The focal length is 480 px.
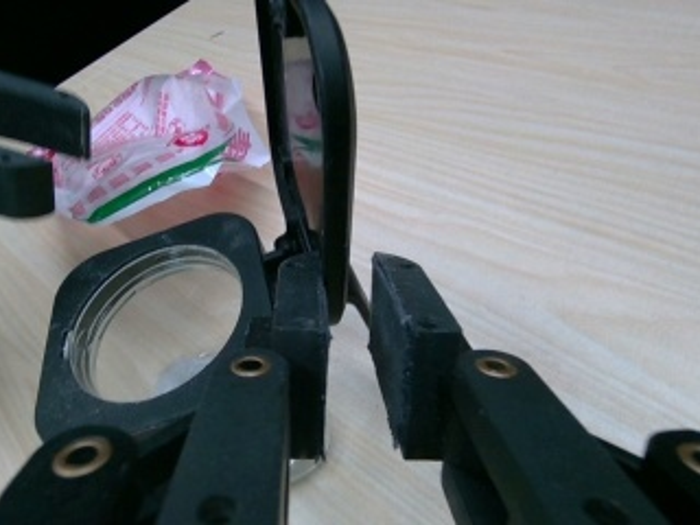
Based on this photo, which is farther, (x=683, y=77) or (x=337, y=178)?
(x=683, y=77)

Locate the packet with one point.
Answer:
[160, 132]

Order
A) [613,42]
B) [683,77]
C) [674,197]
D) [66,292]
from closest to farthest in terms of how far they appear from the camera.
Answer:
1. [66,292]
2. [674,197]
3. [683,77]
4. [613,42]

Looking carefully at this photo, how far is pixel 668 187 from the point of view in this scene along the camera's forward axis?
24.7 cm

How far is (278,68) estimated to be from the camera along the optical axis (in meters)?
0.123

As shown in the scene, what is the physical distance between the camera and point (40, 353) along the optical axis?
0.243 meters

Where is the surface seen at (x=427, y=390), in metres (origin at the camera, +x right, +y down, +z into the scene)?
(0.012, 0.021, 0.078)

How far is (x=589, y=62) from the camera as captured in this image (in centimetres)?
32.3

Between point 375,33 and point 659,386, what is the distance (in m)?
0.329

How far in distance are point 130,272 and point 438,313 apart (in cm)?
12.0

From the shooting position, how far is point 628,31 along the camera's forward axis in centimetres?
33.7

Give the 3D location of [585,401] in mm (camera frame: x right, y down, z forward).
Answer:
(88, 52, 188)

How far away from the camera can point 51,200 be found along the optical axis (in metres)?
0.146

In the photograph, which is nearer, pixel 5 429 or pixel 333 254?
pixel 333 254

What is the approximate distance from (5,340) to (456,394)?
0.278 m

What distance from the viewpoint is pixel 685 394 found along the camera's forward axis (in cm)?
18.4

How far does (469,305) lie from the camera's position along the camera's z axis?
0.222 meters

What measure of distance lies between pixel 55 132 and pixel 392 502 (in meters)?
0.181
